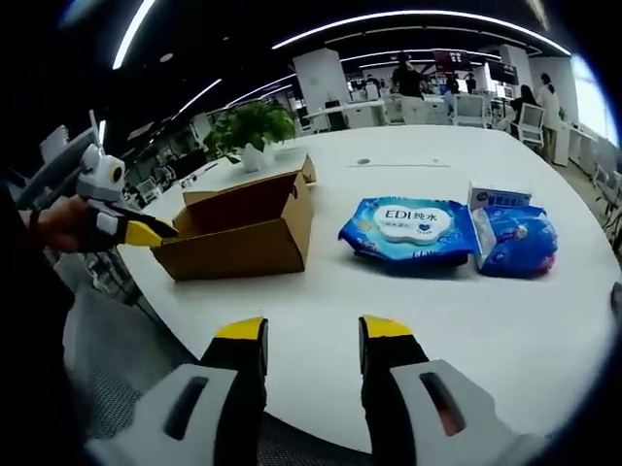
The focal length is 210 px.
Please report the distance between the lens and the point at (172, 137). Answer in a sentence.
The point at (172, 137) has a depth from the camera of 4.702 m.
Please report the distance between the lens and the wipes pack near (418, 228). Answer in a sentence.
The wipes pack near (418, 228) has a depth from the camera of 0.237 m.
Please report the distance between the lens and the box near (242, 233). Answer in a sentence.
The box near (242, 233) has a depth from the camera of 0.252 m.
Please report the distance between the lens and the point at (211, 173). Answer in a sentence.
The point at (211, 173) has a depth from the camera of 1.166 m.
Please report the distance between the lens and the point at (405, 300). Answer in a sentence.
The point at (405, 300) has a depth from the camera of 0.203 m.
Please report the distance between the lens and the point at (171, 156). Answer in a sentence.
The point at (171, 156) has a depth from the camera of 4.886 m.
